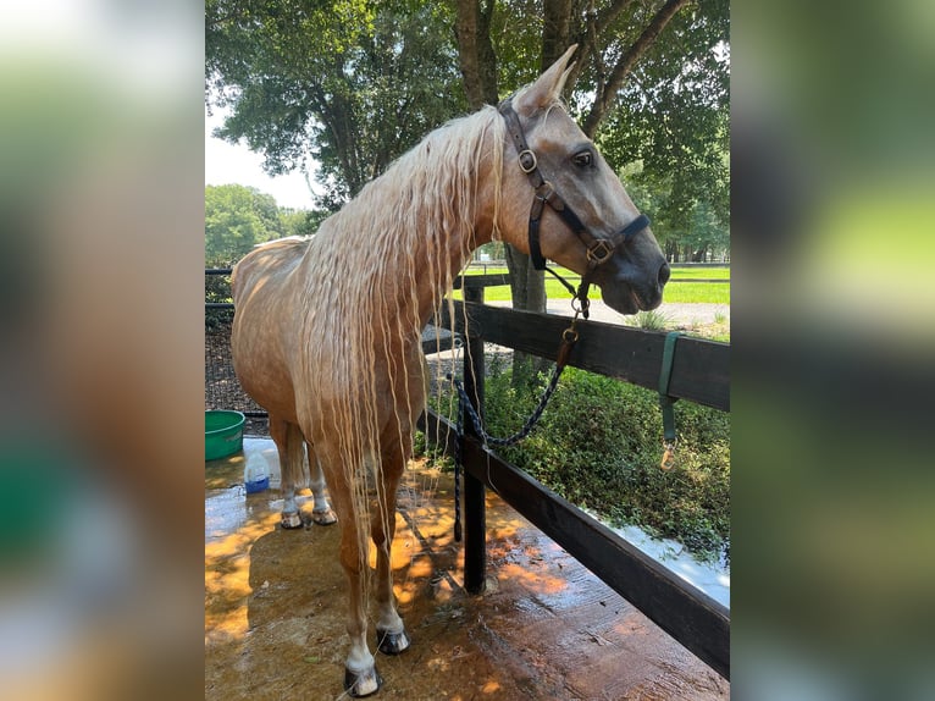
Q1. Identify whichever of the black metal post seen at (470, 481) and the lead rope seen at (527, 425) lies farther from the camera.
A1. The black metal post

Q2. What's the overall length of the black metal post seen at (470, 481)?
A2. Approximately 1.41 m

